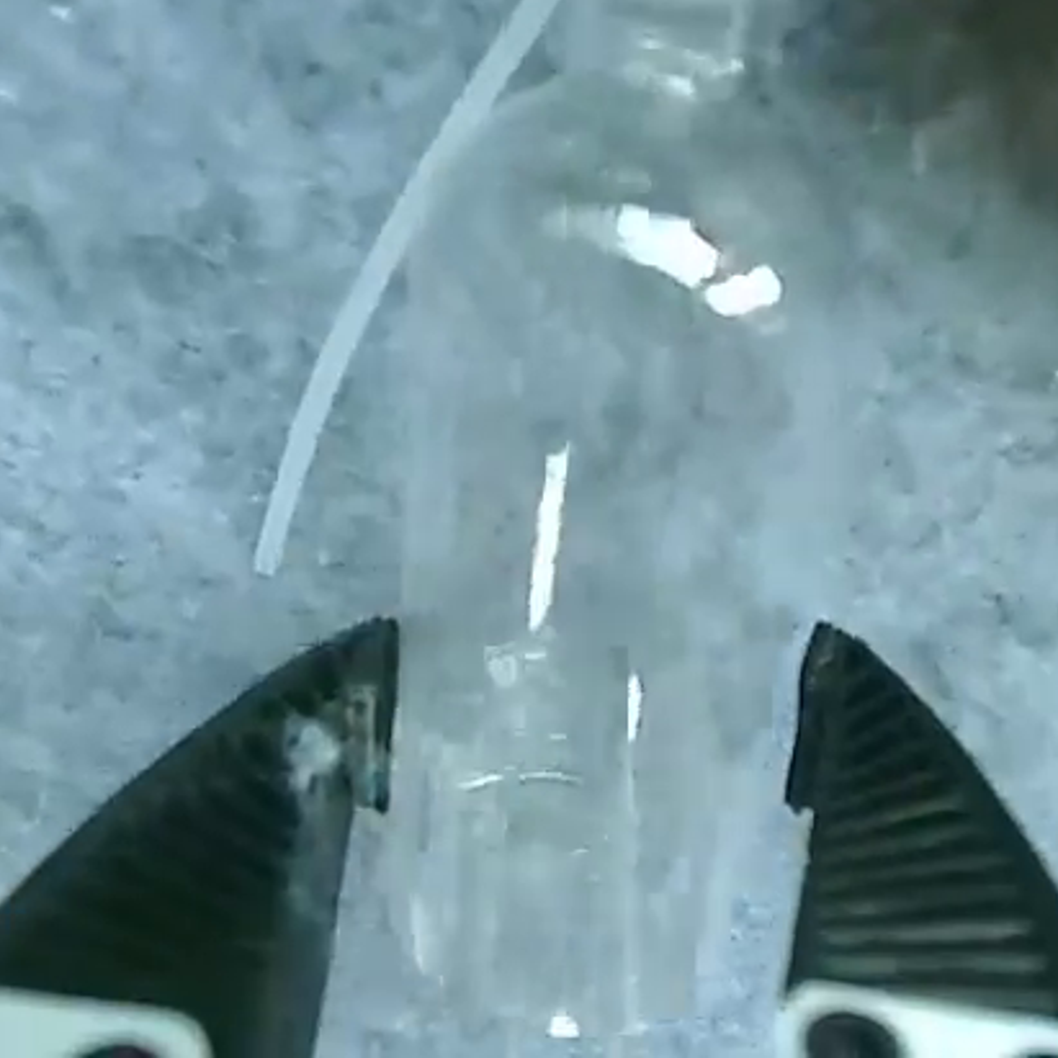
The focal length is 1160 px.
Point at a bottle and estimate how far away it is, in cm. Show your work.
Position in the image: (619, 261)
Edge pixels: (405, 457), (809, 474)
Apparent size = sqrt((809 - 405)**2 + (474 - 457)**2) = 404 px
Real size ~ 4.8 cm
Depth = focal length * real size / apparent size = 1160 * 4.8 / 404 = 13.8 cm
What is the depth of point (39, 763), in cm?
15.7
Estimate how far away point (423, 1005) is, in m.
0.17
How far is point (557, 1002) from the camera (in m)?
0.17
